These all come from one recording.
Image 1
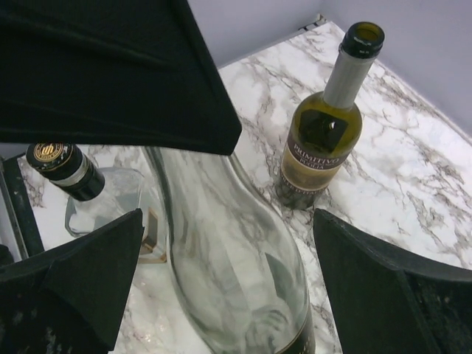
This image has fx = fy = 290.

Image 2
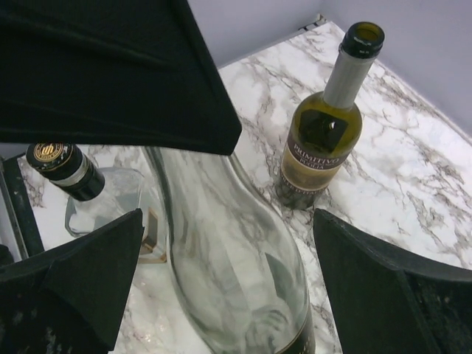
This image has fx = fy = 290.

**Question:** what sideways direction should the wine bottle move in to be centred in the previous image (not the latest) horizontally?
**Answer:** Left

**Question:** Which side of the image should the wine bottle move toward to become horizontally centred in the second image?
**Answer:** Left

